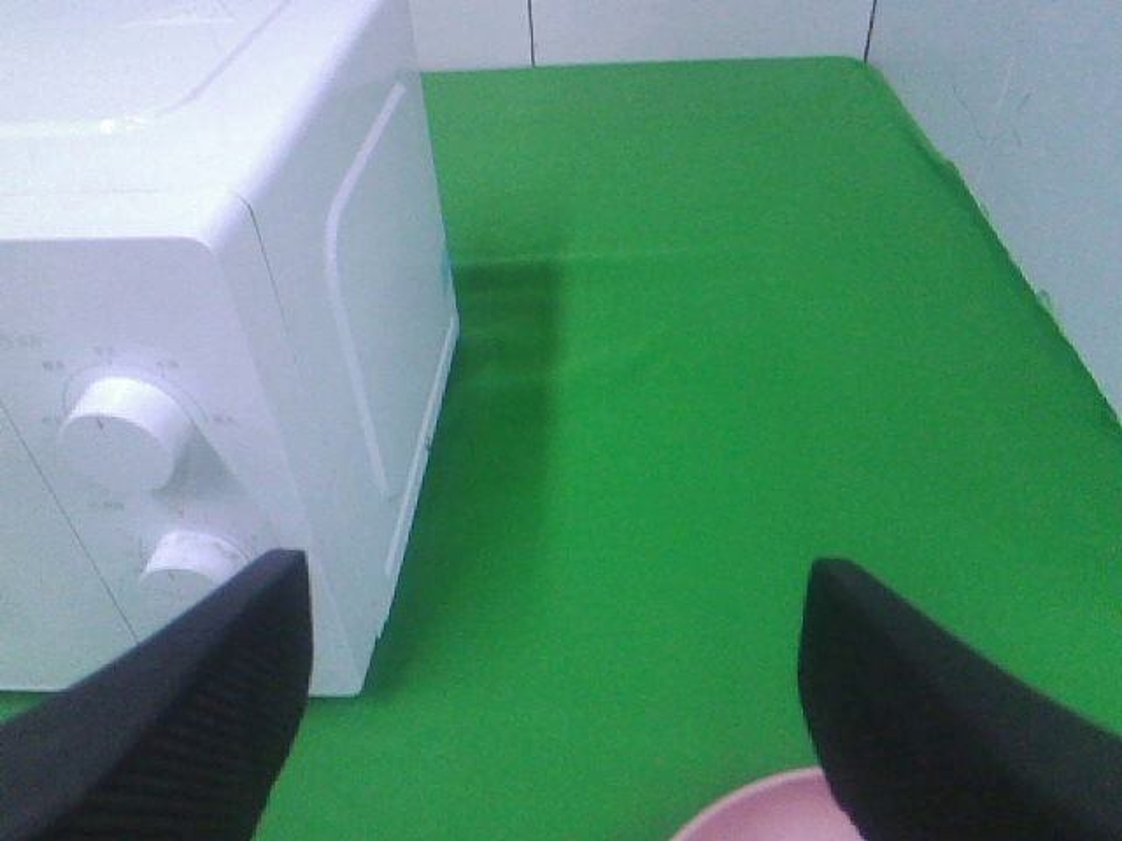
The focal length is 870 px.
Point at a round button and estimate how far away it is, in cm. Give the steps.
Position in the image: (127, 430)
Endpoints: (100, 485), (150, 384)
Size in pixels = sqrt((150 - 100)**2 + (485 - 384)**2) = 113 px
True size ~ 4.0 cm
Distance = focal length * true size / size in pixels = 870 * 4.0 / 113 = 30.8 cm
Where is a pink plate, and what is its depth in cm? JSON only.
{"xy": [784, 806], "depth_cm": 34.7}
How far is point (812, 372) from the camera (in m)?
0.574
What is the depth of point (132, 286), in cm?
26.8
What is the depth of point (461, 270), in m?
0.691
